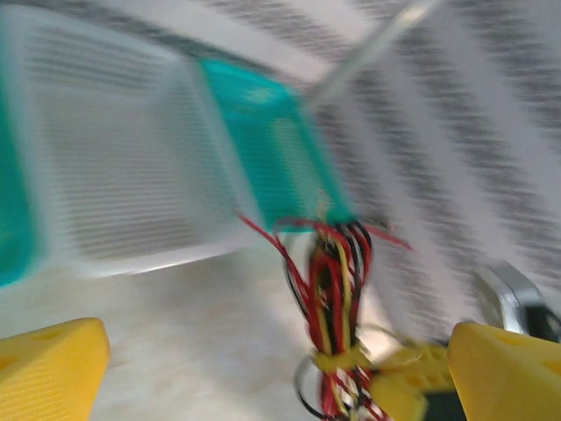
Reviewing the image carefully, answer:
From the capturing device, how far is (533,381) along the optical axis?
65 mm

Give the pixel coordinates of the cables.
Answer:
(337,281)

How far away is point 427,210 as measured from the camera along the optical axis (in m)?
0.771

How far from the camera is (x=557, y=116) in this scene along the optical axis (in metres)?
0.609

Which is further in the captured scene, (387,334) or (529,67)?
(387,334)

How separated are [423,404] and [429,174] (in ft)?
2.076

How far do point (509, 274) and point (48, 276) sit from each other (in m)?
0.443

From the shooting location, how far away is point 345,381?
0.778 ft

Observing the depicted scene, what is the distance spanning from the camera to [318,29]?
0.734 metres

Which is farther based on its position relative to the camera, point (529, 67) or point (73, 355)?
point (529, 67)

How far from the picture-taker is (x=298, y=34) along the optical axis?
0.728 metres

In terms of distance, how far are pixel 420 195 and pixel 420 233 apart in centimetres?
8.8

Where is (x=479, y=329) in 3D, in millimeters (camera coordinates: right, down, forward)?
(51, 29, 84)

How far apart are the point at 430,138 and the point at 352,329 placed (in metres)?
0.645

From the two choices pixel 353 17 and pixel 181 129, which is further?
pixel 353 17

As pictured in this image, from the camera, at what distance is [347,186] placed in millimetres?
897

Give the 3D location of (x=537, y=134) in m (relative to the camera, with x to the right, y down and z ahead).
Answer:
(0.487, -0.146, 0.630)

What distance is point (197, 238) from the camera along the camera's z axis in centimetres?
53.9
